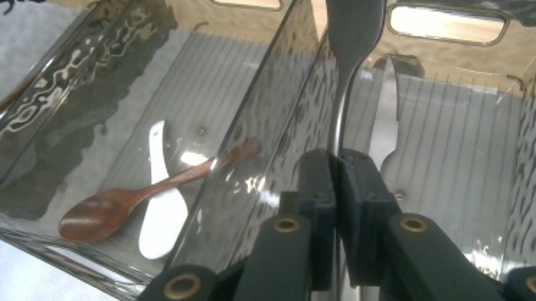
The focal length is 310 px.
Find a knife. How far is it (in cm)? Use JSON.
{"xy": [385, 134], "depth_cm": 25.8}
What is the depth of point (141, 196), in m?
0.256
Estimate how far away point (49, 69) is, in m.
0.260
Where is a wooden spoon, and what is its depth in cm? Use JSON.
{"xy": [94, 219], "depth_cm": 25.1}
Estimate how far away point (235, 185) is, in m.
0.219
